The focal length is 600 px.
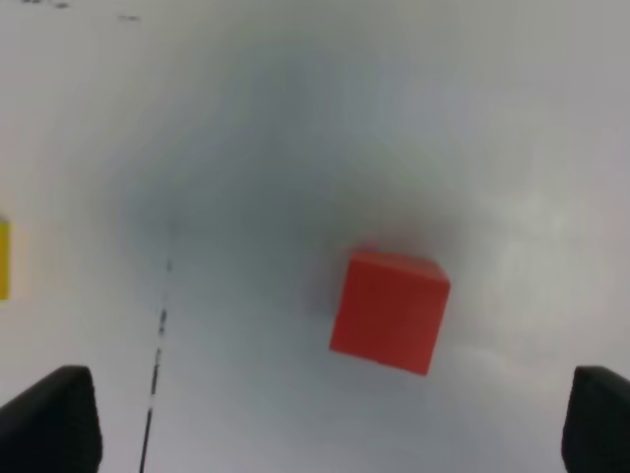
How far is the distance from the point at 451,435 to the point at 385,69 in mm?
163

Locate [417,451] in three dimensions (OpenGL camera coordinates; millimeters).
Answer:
(44, -96, -273)

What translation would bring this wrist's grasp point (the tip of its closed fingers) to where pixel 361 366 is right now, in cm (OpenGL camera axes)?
(1.5, -2.7, -14.9)

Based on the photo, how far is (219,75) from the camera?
0.871 feet

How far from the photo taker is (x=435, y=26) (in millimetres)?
248

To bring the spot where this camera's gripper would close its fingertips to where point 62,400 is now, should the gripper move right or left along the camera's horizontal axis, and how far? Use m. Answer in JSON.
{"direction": "left", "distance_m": 0.049}

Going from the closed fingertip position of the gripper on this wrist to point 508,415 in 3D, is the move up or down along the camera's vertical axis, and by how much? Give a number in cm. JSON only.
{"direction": "down", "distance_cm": 4.7}

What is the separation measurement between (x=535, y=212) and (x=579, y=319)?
49 mm

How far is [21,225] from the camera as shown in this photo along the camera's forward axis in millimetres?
293

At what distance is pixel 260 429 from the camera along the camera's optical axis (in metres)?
0.284

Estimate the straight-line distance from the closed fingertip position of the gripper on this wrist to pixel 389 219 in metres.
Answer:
0.147

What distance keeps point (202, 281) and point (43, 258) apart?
81 mm

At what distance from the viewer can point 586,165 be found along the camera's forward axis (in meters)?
0.246

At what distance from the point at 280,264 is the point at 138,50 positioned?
0.377 ft

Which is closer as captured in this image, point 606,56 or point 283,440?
point 606,56

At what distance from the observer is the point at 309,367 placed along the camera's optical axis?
0.277 metres

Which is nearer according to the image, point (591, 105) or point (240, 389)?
point (591, 105)

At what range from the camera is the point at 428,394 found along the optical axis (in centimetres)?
26.9

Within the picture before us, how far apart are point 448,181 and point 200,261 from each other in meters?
0.119

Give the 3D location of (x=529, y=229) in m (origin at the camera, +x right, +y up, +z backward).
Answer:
(0.088, 0.005, -0.254)

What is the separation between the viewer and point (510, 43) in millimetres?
245

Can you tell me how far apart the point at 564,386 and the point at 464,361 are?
0.043m

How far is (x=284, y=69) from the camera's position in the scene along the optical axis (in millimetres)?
260

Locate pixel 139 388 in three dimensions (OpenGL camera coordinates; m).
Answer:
(-0.088, -0.072, -0.293)

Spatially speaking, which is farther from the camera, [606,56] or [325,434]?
[325,434]
